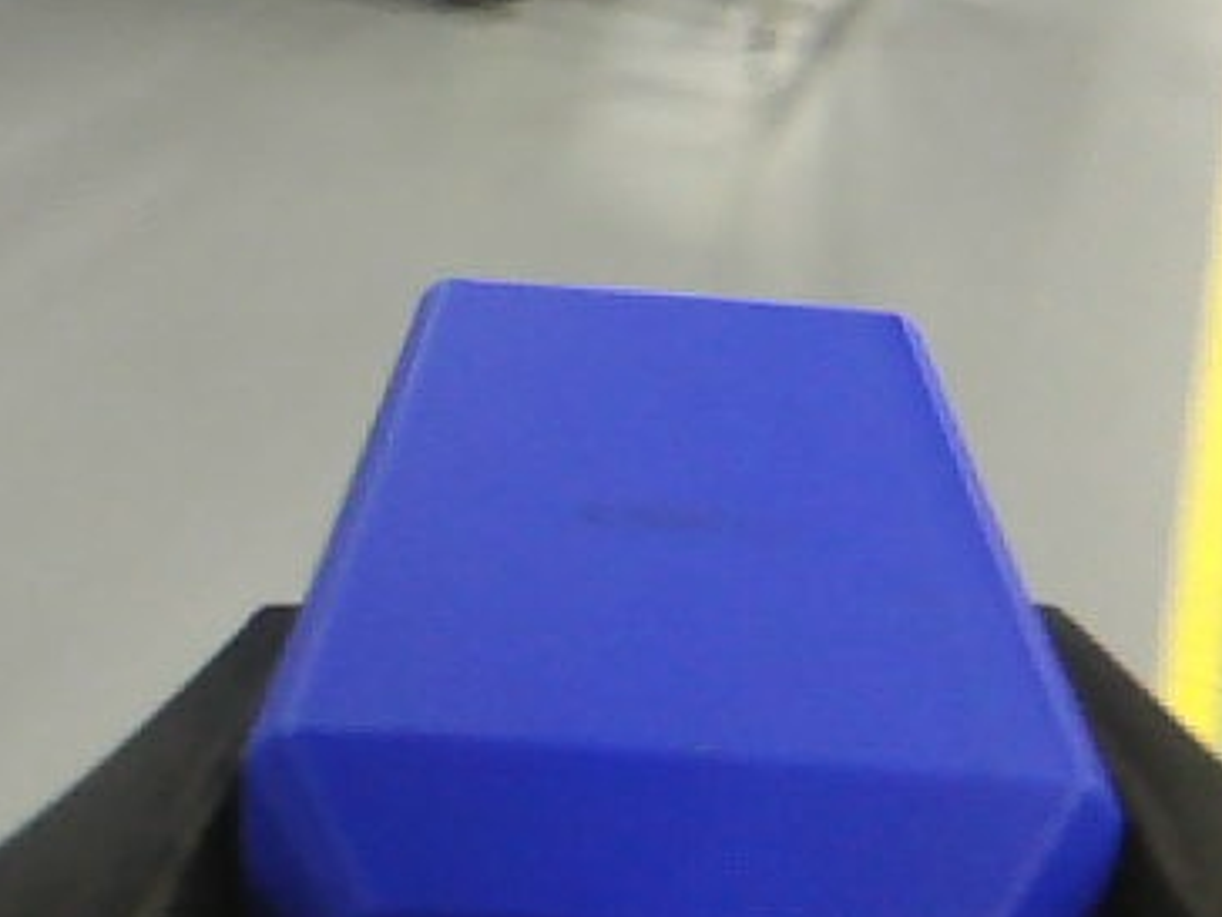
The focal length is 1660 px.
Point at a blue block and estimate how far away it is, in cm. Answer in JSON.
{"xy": [679, 801], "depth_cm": 8.8}
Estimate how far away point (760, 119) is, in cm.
259.6
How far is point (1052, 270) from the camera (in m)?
2.260
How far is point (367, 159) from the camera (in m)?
2.363
